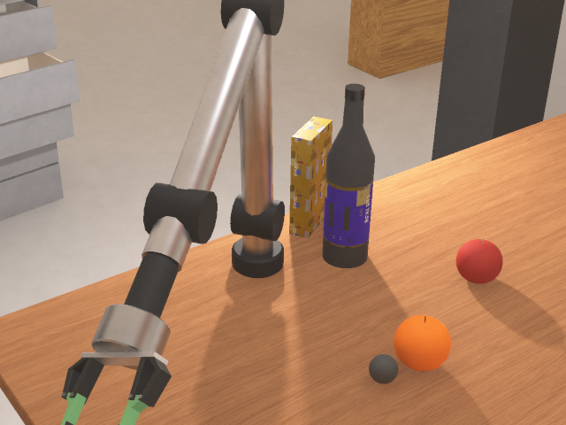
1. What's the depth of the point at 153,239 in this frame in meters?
Roughly 1.01 m
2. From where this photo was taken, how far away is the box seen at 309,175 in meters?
Roughly 1.44 m
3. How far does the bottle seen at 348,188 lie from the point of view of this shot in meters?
Roughly 1.35 m
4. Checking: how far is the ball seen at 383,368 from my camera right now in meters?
Roughly 1.16 m
